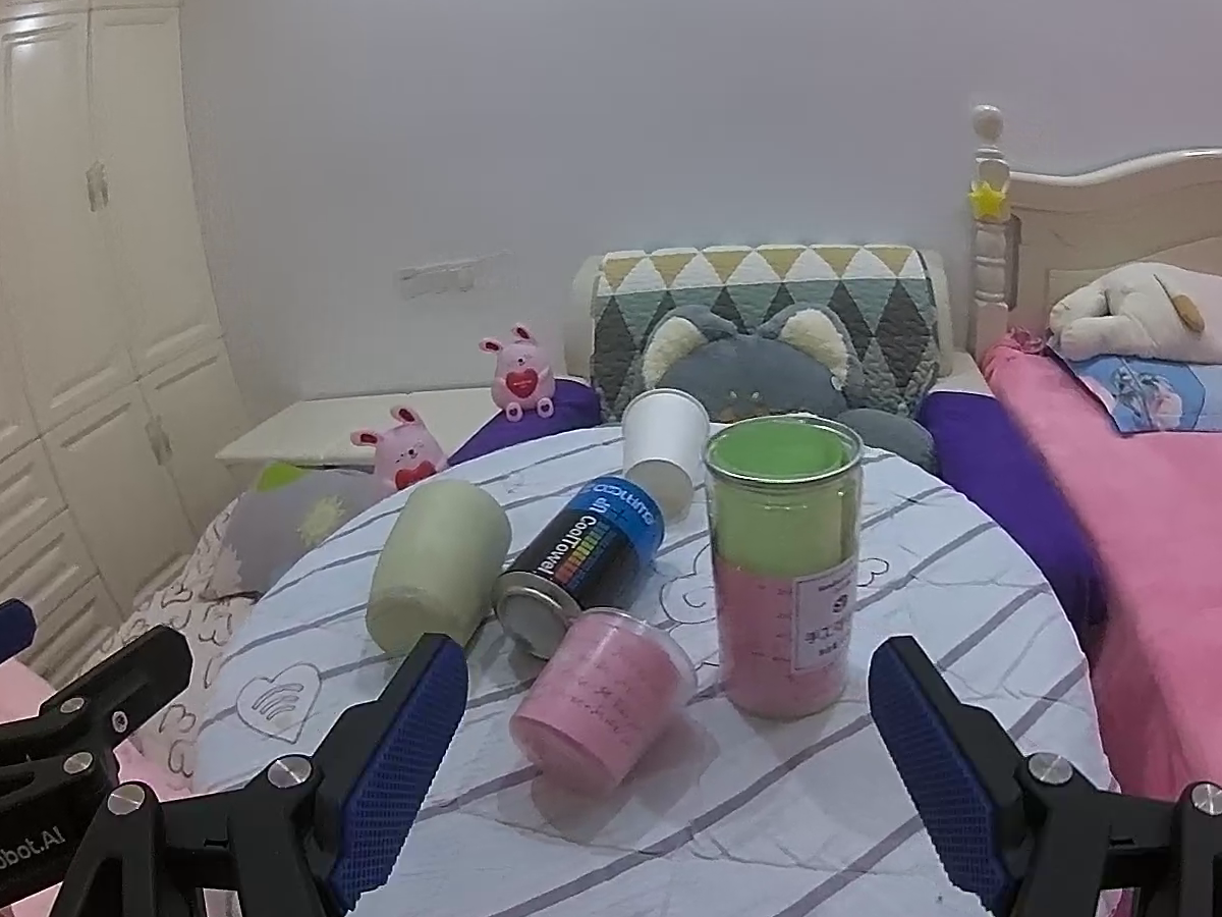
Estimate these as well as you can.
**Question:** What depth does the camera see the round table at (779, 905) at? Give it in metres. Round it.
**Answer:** It's about 0.20 metres away.

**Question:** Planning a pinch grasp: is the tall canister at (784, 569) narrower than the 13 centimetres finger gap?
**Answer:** Yes

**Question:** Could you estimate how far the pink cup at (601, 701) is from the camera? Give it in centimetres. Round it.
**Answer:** Estimated at 25 centimetres.

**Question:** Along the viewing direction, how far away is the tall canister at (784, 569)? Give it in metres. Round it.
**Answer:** Its depth is about 0.25 metres.

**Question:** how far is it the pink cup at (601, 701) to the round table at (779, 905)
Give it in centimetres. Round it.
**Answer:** roughly 11 centimetres

